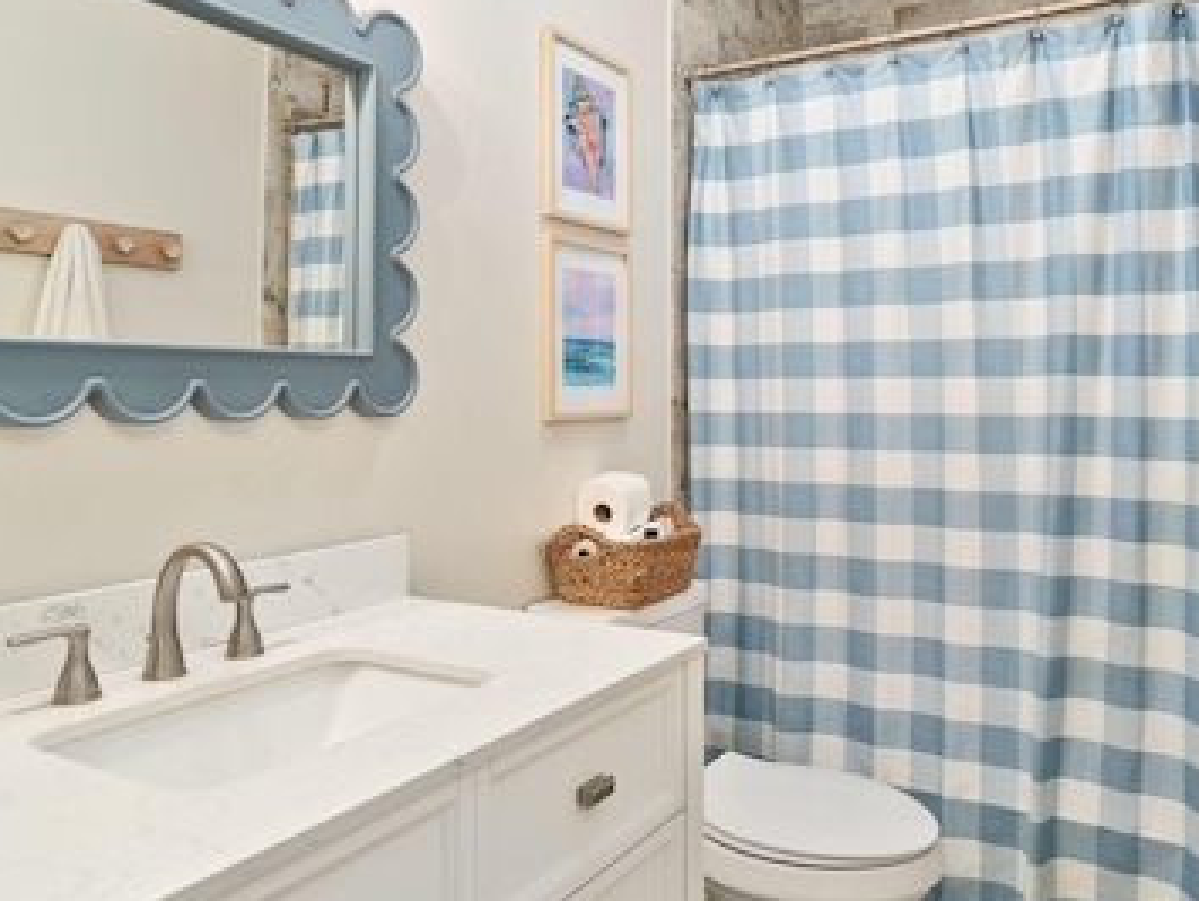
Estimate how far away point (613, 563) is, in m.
1.833
